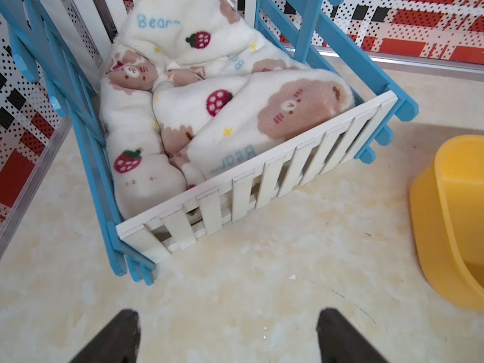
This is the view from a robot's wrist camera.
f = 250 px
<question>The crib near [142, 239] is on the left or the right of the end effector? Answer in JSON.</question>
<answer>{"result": "left"}</answer>
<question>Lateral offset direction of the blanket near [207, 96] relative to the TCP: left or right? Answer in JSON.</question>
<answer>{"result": "left"}</answer>
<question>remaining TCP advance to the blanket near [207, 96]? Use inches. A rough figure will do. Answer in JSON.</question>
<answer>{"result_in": 9}</answer>
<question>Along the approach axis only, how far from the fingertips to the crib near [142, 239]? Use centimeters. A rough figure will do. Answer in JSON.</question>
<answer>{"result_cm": 10}</answer>
